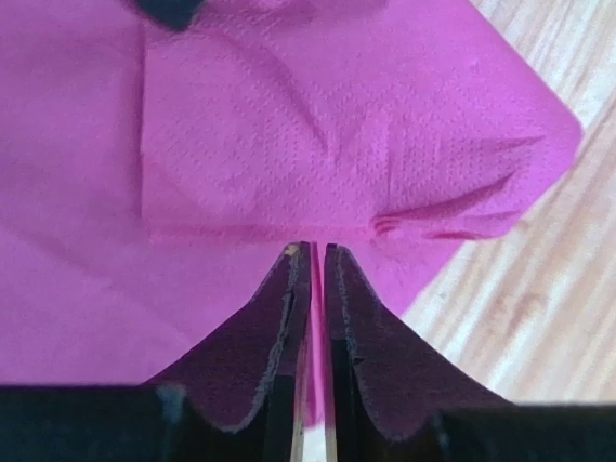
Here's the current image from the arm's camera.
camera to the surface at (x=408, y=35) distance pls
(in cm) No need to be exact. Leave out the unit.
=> 18
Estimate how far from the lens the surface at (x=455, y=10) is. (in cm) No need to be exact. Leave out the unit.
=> 18
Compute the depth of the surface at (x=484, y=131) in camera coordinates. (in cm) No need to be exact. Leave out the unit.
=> 19
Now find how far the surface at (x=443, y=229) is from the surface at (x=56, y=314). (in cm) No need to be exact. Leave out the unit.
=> 11
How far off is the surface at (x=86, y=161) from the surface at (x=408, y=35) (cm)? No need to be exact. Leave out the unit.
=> 9
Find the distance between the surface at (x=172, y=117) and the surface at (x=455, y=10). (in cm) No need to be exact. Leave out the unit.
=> 8
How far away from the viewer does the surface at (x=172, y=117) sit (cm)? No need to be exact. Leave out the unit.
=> 17
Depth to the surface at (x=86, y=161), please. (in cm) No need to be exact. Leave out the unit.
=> 17
